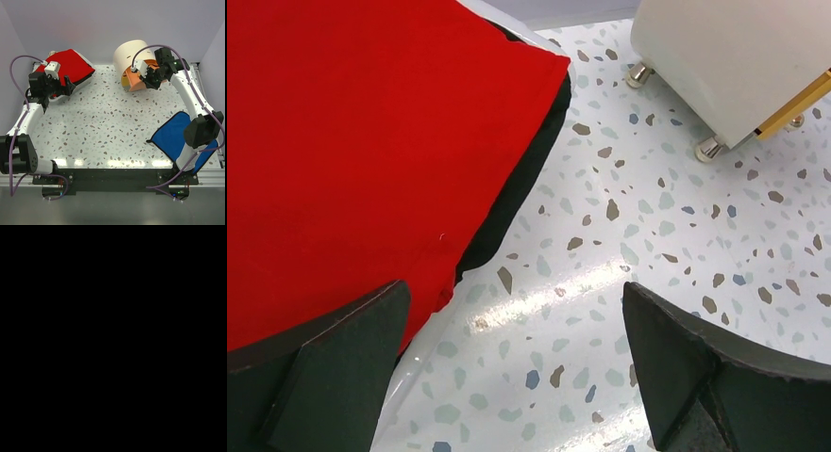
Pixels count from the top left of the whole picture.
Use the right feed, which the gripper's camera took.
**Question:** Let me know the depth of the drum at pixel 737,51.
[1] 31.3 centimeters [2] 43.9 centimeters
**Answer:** 1

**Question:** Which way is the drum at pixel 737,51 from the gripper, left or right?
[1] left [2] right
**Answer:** 2

